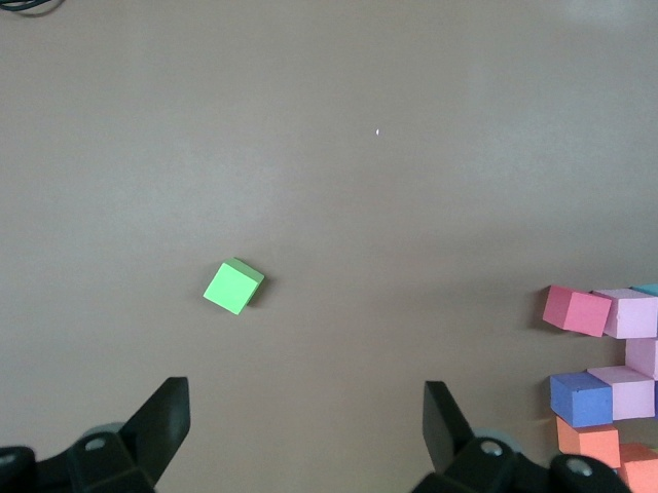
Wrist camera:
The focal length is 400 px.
<question>Find the distance between the green cube at (x=233, y=287) and the camera.</question>
<answer>589mm</answer>
<question>Find the distance between the spot at pixel (x=169, y=314) and the camera.</question>
<answer>653mm</answer>
<question>Find the distance between the spot at pixel (x=279, y=200) and the camera.</question>
<answer>634mm</answer>
<question>Find the distance between the spot at pixel (x=632, y=262) and the camera.</question>
<answer>642mm</answer>
<question>Find the distance between the spot at pixel (x=498, y=173) and the camera.</question>
<answer>628mm</answer>
<question>Find the distance between the spot at pixel (x=629, y=266) and the camera.</question>
<answer>643mm</answer>
<question>what's the real distance the spot at pixel (x=632, y=262) to the green cube at (x=233, y=287)</question>
<answer>637mm</answer>
